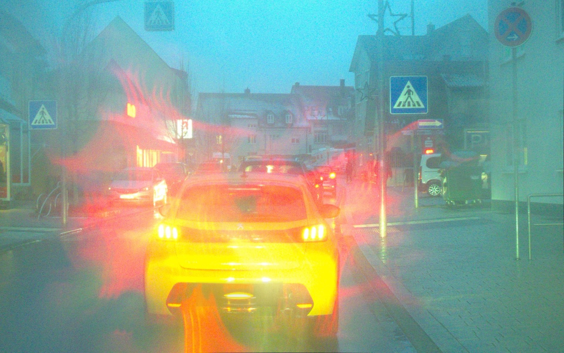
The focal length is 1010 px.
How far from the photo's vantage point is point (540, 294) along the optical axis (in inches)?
435

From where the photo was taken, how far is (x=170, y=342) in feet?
26.6

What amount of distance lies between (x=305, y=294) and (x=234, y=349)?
72 centimetres

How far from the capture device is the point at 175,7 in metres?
26.0

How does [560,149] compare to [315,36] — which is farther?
[560,149]

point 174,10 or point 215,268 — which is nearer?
point 215,268

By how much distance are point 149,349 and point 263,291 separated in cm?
102

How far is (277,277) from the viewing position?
322 inches

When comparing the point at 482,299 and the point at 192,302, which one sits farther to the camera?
the point at 482,299

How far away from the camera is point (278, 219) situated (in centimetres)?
823

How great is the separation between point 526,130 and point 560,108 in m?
3.30

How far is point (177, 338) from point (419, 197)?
80.7 ft

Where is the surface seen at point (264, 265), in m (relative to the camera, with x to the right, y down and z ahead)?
(-0.13, 0.75, 8.20)

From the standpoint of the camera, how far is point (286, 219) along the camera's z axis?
8.28 m

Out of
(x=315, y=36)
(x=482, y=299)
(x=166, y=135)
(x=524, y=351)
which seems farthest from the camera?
(x=166, y=135)

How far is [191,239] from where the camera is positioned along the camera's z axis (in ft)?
27.1

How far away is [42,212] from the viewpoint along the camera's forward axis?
1170 inches

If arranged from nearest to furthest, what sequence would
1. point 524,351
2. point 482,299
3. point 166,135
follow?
point 524,351 < point 482,299 < point 166,135

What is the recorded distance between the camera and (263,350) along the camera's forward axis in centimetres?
804

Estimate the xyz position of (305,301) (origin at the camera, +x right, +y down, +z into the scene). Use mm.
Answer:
(210, 1038, 8167)

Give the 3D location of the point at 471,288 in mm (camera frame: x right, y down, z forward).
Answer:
(2252, 1349, 11863)

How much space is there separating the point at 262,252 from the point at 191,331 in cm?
85

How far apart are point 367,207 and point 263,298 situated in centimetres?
1189
